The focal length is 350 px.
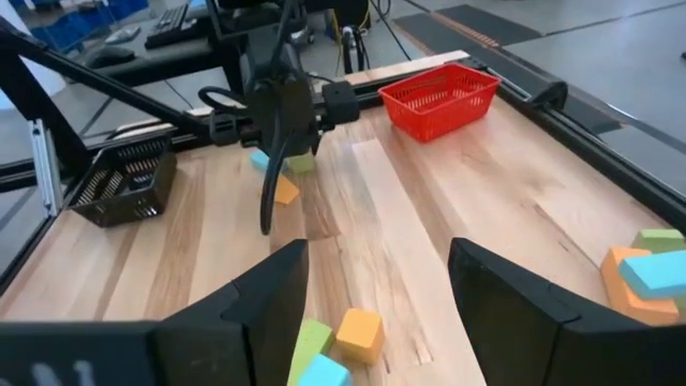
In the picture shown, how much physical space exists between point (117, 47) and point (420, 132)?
2.827 feet

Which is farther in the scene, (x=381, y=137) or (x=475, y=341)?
(x=381, y=137)

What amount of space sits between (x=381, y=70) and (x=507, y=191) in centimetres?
45.5

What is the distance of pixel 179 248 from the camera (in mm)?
425

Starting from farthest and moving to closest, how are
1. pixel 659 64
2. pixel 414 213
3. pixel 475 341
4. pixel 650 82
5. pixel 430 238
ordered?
pixel 659 64 > pixel 650 82 > pixel 414 213 > pixel 430 238 > pixel 475 341

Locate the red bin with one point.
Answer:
(442,99)

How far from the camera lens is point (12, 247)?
480 millimetres

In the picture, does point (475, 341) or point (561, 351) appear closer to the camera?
point (561, 351)

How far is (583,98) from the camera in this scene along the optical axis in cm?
226.7

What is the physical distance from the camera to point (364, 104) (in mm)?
630

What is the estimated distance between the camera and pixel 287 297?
81 millimetres

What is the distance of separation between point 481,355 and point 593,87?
9.392 feet

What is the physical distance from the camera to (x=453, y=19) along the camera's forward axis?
385.1cm

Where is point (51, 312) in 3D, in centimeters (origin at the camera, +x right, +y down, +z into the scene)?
(-32.3, 12.7, 37.6)

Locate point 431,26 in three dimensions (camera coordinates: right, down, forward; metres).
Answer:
(0.911, -1.852, 3.797)

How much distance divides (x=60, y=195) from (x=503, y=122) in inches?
27.29

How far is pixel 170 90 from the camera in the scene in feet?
3.041

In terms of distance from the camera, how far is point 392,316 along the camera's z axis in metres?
0.314
